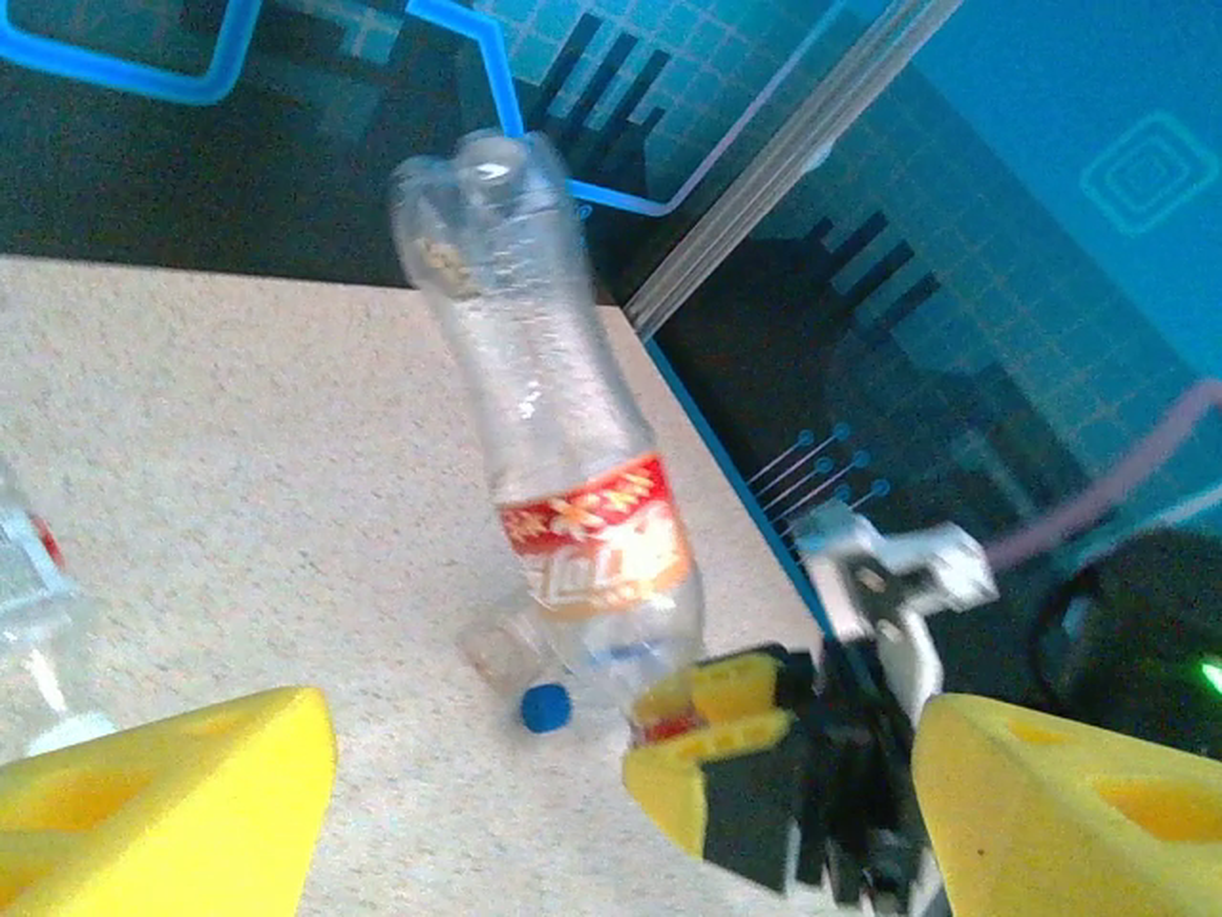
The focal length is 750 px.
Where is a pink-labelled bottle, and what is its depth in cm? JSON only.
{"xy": [485, 220], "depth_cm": 23.3}
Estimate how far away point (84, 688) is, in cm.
34.4
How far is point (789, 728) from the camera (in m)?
0.253
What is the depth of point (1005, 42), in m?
0.662
